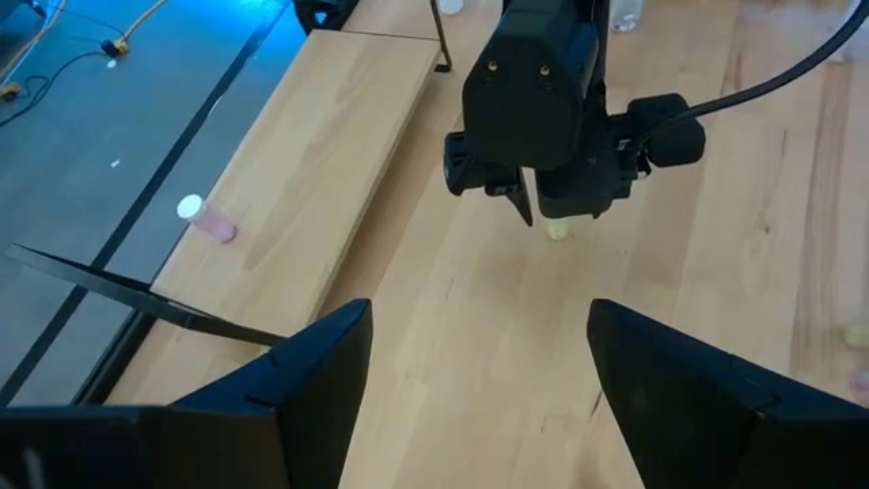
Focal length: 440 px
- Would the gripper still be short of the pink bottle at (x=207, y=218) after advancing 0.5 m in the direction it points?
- no
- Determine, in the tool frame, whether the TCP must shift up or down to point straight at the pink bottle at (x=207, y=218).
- down
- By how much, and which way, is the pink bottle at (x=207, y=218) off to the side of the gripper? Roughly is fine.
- left 10 in
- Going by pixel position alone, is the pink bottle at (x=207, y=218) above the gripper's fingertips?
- yes
